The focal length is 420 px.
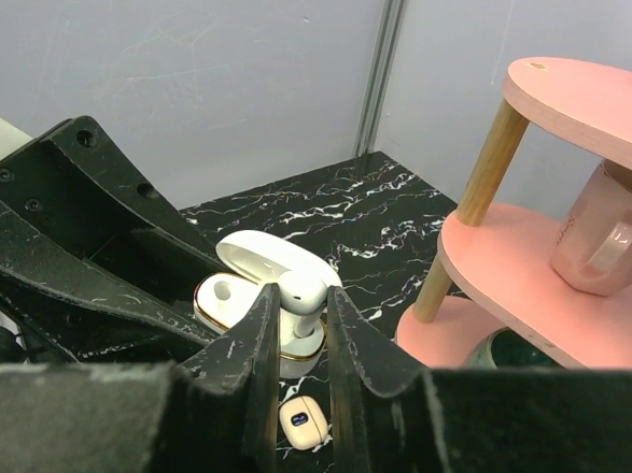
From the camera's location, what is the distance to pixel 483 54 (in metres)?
0.697

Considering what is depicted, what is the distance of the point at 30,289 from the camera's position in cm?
15.2

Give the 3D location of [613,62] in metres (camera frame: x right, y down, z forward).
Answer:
(0.396, -0.232, 0.564)

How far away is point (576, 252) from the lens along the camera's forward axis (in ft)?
1.228

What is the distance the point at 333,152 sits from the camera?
0.934 metres

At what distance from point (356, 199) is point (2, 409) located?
2.583 ft

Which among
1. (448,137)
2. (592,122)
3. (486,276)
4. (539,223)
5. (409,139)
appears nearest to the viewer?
(592,122)

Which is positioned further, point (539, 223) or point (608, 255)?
point (539, 223)

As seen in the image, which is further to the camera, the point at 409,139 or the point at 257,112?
the point at 409,139

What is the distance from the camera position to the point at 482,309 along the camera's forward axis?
0.589 m

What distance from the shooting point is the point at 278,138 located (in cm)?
81.6

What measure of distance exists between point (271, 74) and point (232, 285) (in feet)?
2.087

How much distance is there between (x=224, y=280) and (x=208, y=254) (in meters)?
0.018

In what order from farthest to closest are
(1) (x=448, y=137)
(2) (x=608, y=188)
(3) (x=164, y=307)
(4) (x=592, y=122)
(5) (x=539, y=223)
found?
(1) (x=448, y=137) > (5) (x=539, y=223) > (2) (x=608, y=188) > (4) (x=592, y=122) > (3) (x=164, y=307)

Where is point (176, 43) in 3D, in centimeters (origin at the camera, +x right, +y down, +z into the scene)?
(-20.0, -27.6, 59.8)

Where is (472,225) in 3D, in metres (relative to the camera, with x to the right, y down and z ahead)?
(0.167, -0.012, 0.453)

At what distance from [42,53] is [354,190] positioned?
0.540 m

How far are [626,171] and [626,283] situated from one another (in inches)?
3.91

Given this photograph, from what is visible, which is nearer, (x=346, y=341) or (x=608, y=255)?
(x=346, y=341)

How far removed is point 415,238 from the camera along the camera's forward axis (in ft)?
2.430

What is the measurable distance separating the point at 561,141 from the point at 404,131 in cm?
31.6

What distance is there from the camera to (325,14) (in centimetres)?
71.8

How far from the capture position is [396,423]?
1.47 inches
